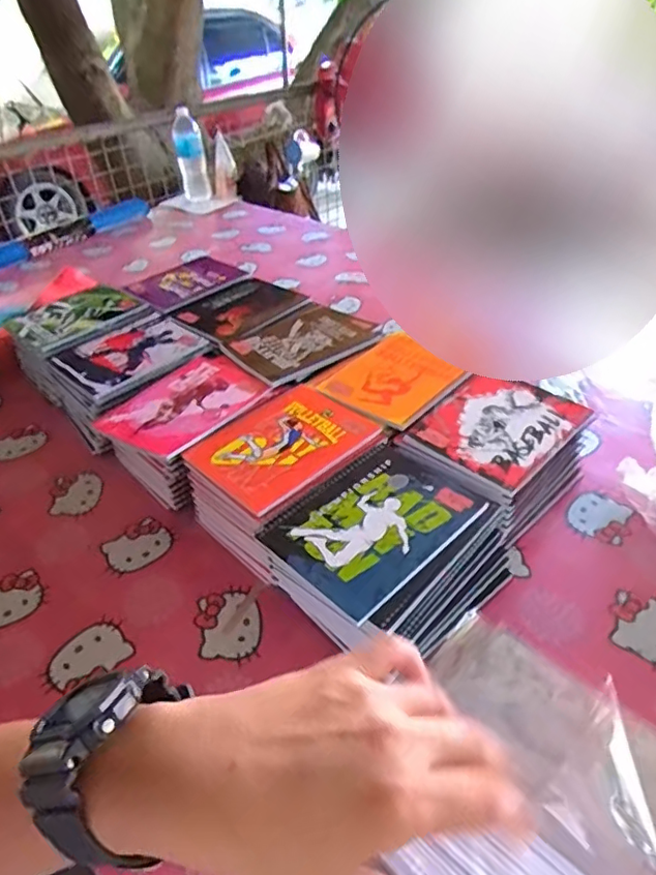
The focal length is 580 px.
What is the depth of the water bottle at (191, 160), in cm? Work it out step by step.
Edge pixels: (180, 106), (200, 202)
Actual size ≈ 29.2 cm
Size in the image = √((200 − 180)² + (202 − 106)²) = 98 px
Depth = focal length × actual size ÷ size in the image = 580 × 29.2 ÷ 98 = 172.8 cm
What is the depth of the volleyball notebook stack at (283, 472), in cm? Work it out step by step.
Edge pixels: (326, 395), (218, 542)
Actual size ≈ 22.5 cm
Size in the image = √((326 − 218)² + (542 − 395)²) = 182 px
Depth = focal length × actual size ÷ size in the image = 580 × 22.5 ÷ 182 = 71.7 cm
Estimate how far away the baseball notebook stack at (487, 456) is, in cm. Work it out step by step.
Edge pixels: (454, 392), (564, 492)
Actual size ≈ 19.0 cm
Size in the image = √((564 − 454)² + (492 − 392)²) = 149 px
Depth = focal length × actual size ÷ size in the image = 580 × 19.0 ÷ 149 = 74.0 cm
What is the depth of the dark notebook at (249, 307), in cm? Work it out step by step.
Edge pixels: (172, 317), (308, 300)
Actual size ≈ 23.3 cm
Size in the image = √((308 − 172)² + (317 − 300)²) = 137 px
Depth = focal length × actual size ÷ size in the image = 580 × 23.3 ÷ 137 = 98.6 cm
